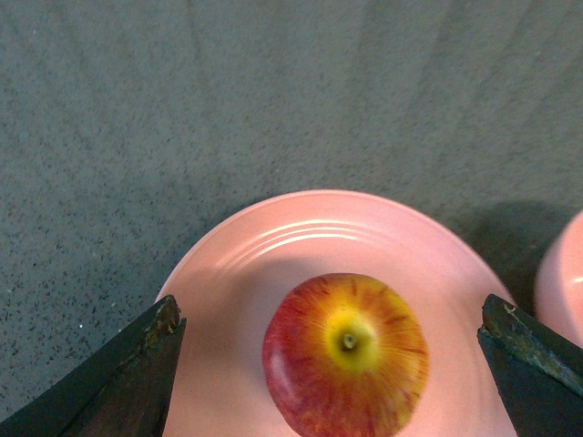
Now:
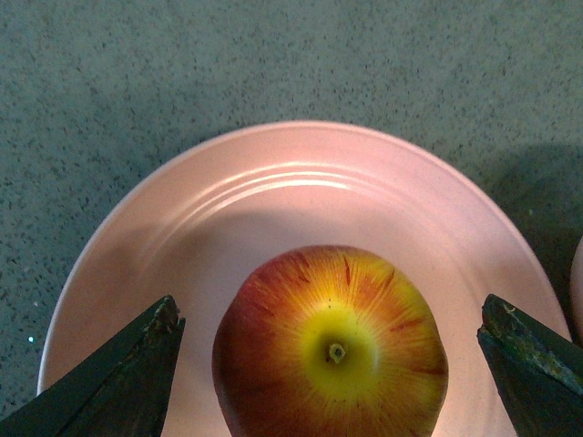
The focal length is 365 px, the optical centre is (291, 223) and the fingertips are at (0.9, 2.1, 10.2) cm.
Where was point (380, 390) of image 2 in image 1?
[379, 363]
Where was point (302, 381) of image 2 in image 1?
[327, 357]
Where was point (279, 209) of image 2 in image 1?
[303, 256]
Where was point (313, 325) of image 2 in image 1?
[332, 321]
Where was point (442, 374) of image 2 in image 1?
[422, 354]
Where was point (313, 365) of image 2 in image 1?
[334, 347]
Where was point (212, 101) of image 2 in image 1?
[249, 177]
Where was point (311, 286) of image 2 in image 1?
[330, 296]
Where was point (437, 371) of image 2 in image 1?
[419, 351]
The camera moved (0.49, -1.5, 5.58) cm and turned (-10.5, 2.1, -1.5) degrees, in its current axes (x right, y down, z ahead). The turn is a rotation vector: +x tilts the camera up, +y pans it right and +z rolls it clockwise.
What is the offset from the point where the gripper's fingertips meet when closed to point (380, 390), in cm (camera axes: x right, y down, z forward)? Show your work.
In image 1: (379, 363)
Lens distortion: small
Corrected for the turn = (379, 363) rotated by (10.5, -2.1, 1.5) degrees = (358, 292)
Disparity in y = 292 - 390 = -98 px
Pixels from centre = 292 - 223 = 69 px
Depth = (focal length * move down - pixels from centre * move ahead) / disparity = (365 * (-1.5) - 69 * 5.58) / (-98) = (-547.5 - 385.02) / (-98) = -932.52 / (-98) = 9.5 cm
Right of the camera = (x - centre x) * depth / focal length = (380 - 291) * 9.5 / 365 = 2.3 cm
Down from the camera = (y - centre y) * depth / focal length = (390 - 223) * 9.5 / 365 = 4.3 cm
Offset = (right, down, depth) - fingertips = (2.3, 4.3, 9.5) - (0.9, 2.1, 10.2) = (1.4, 2.2, -0.7) cm
Between the fingers? maybe
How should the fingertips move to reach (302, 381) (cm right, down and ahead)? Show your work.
In image 1: (327, 357)
Lens distortion: small
Corrected for the turn = (327, 357) rotated by (10.5, -2.1, 1.5) degrees = (310, 286)
Disparity in y = 286 - 381 = -95 px
Pixels from centre = 286 - 223 = 63 px
Depth = (focal length * move down - pixels from centre * move ahead) / disparity = (365 * (-1.5) - 63 * 5.58) / (-95) = (-547.5 - 351.54) / (-95) = -899.04 / (-95) = 9.5 cm
Right of the camera = (x - centre x) * depth / focal length = (302 - 291) * 9.5 / 365 = 0.3 cm
Down from the camera = (y - centre y) * depth / focal length = (381 - 223) * 9.5 / 365 = 4.1 cm
Offset = (right, down, depth) - fingertips = (0.3, 4.1, 9.5) - (0.9, 2.1, 10.2) = (-0.6, 2.0, -0.7) cm
Between the fingers? maybe
